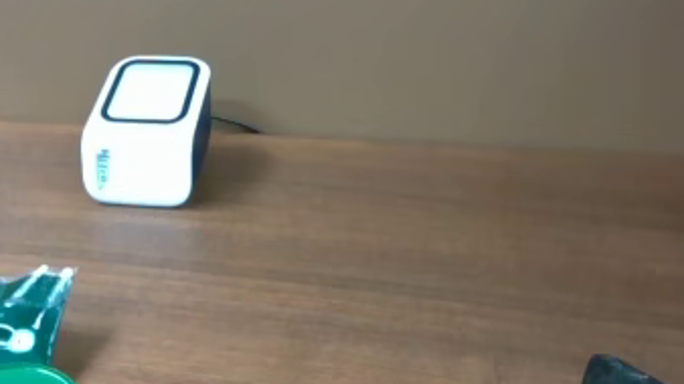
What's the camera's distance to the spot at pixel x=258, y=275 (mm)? I'd estimate 441 mm.
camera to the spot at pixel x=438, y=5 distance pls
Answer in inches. About 22.7 in.
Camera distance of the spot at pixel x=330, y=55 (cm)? 60.5 cm.
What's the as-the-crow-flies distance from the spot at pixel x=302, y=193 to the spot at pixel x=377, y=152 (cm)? Around 10.5 cm.
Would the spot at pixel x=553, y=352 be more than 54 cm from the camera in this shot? nope
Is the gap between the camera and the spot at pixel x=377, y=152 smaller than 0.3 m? nope
